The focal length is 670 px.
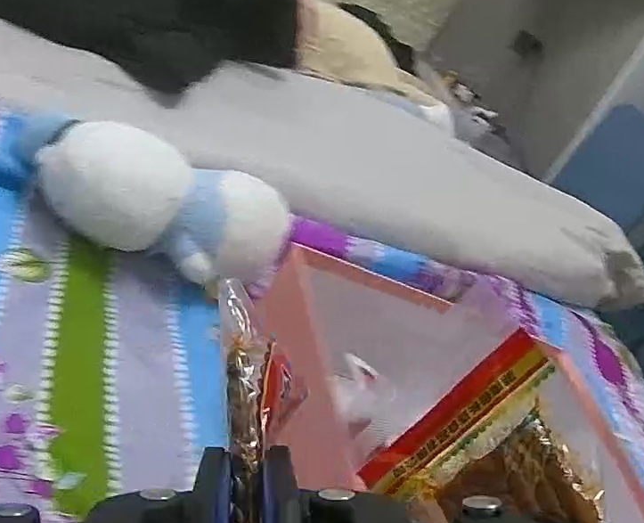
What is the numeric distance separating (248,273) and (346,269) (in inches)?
3.84

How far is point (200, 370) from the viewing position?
1.755ft

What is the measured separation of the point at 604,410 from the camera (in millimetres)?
929

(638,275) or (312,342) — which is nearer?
(312,342)

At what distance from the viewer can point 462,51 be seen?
2321mm

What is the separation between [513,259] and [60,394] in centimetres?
76.9

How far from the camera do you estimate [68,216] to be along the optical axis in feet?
1.80

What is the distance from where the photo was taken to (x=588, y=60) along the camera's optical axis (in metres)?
2.15

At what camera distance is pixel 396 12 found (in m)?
2.12

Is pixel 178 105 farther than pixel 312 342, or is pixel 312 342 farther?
pixel 178 105

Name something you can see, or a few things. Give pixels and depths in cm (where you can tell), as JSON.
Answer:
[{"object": "pink box", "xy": [365, 301], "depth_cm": 58.5}, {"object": "clear snack packet", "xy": [245, 372]}]

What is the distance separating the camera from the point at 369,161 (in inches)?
38.23

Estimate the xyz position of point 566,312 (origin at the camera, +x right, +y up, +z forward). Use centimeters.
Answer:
(43.4, -8.4, 112.9)

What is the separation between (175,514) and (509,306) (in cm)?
92.8

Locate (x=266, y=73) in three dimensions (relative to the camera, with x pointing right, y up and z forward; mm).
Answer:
(-86, 311, 1072)

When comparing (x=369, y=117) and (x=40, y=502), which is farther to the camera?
(x=369, y=117)

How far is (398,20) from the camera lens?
2136 mm

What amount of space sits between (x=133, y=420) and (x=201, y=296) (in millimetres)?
183
